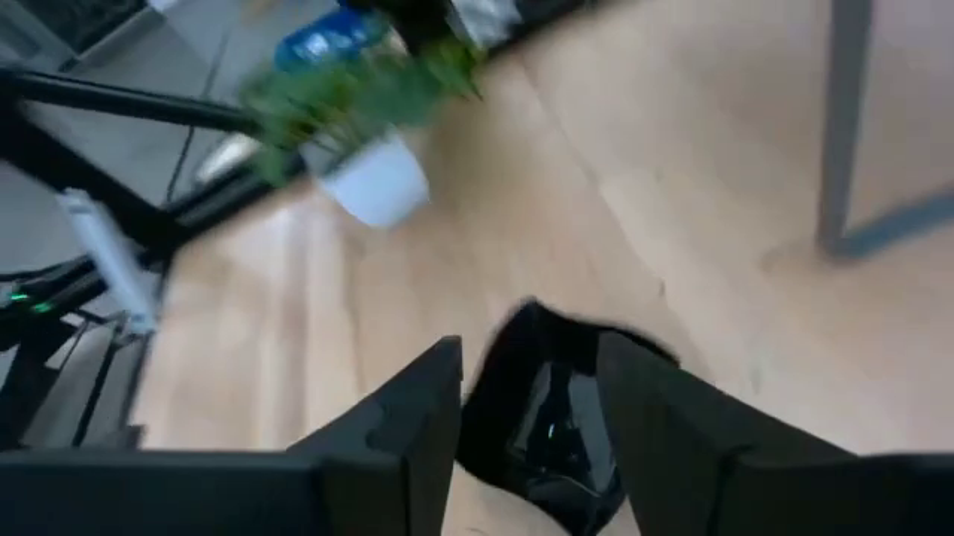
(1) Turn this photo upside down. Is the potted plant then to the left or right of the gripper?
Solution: Right
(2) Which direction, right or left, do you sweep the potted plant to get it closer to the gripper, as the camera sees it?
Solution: Right
